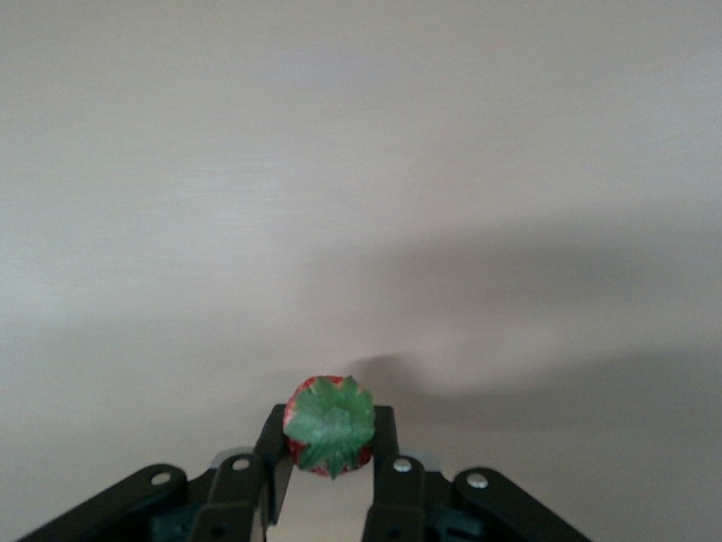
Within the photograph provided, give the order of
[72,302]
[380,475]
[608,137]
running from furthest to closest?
[72,302] → [608,137] → [380,475]

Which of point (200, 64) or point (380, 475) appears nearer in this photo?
point (380, 475)

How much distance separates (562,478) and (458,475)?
87mm

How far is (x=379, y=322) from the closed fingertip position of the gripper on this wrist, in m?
0.04

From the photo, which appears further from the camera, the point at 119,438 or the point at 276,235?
the point at 119,438

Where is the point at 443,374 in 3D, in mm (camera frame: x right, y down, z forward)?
(32, 41, 176)

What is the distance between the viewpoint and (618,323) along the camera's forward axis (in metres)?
0.17

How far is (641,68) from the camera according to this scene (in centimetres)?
15.5

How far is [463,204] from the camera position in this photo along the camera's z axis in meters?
0.17

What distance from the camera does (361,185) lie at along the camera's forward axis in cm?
17.3

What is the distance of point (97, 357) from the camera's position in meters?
0.20

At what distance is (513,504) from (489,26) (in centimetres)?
15.7

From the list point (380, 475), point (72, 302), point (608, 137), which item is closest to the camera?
point (380, 475)

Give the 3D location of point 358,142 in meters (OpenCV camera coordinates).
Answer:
(-0.002, -0.051, 0.171)

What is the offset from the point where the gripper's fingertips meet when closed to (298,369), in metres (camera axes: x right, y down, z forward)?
(-0.017, -0.019, 0.020)

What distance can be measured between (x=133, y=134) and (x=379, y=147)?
0.11 m

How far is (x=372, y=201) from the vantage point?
17.3 cm

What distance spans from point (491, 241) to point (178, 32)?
15.2 centimetres

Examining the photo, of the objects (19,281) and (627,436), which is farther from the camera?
(19,281)

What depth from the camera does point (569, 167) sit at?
0.16 metres

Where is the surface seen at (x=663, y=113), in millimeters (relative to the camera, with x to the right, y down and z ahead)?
(108, -57, 155)

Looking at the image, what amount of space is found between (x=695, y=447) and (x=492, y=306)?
9.4 centimetres

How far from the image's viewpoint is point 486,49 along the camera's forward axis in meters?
0.16

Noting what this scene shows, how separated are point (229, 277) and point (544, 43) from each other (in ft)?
0.50

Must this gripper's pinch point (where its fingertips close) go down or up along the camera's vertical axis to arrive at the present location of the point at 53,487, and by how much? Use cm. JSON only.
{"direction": "down", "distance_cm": 4.3}

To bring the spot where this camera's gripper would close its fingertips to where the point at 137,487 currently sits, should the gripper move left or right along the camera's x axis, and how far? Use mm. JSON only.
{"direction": "left", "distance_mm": 45}

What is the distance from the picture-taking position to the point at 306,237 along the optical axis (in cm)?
17.8
